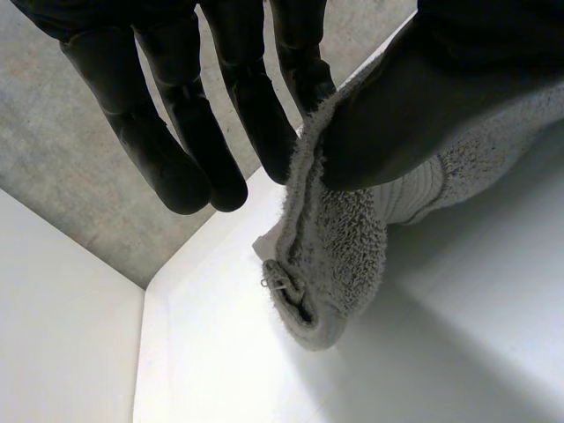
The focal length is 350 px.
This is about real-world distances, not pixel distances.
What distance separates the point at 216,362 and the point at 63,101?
52.4cm

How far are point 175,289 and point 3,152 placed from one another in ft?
1.243

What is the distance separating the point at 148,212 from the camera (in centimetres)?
69.0

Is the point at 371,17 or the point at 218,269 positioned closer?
the point at 218,269

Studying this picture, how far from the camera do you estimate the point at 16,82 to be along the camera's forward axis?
570 millimetres

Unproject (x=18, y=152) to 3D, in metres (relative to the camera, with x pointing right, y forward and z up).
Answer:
(-0.459, 0.597, 0.107)

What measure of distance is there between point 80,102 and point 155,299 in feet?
1.223

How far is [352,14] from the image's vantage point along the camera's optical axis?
714mm

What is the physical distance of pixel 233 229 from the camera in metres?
0.599

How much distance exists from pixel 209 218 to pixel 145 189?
0.137 metres

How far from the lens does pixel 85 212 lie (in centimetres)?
65.5

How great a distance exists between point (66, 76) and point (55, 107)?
5.7 cm

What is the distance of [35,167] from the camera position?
61.0cm

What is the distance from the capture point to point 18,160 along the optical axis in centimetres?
59.9

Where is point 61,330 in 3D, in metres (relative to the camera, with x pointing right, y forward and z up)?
(-0.283, 0.438, -0.148)

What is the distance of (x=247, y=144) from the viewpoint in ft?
2.346

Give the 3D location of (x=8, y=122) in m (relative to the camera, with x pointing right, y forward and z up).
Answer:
(-0.465, 0.581, 0.155)

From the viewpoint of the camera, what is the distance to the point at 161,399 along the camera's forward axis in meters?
0.388

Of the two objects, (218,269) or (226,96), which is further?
(226,96)

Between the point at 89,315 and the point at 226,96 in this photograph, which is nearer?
the point at 89,315

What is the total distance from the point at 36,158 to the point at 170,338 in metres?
0.411
